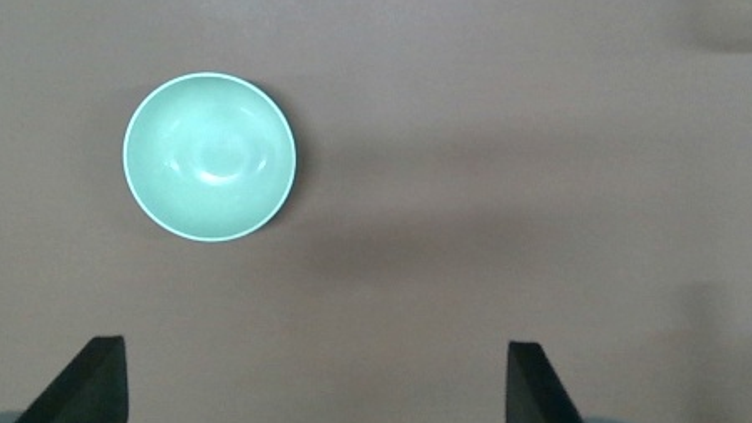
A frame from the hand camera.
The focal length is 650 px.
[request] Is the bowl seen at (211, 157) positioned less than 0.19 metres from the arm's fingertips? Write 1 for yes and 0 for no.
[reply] 0
